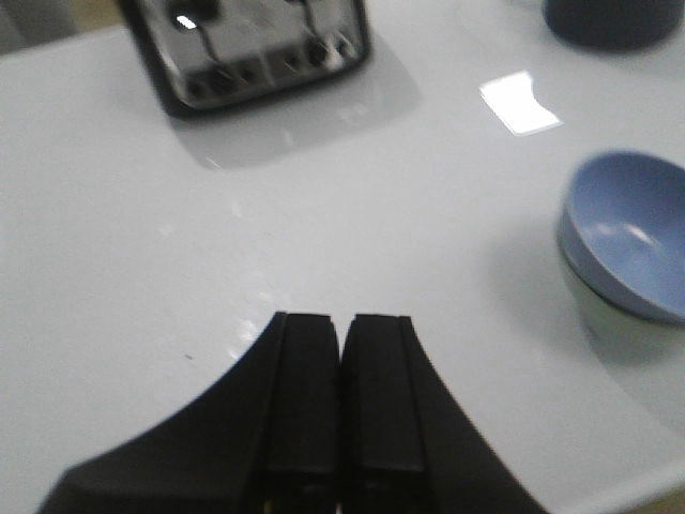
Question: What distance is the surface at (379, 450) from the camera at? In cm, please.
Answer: 7 cm

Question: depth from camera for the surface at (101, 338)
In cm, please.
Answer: 44 cm

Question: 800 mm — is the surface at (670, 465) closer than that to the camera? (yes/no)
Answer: yes

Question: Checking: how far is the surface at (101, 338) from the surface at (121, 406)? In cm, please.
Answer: 7 cm

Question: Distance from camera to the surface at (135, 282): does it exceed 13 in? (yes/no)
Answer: yes

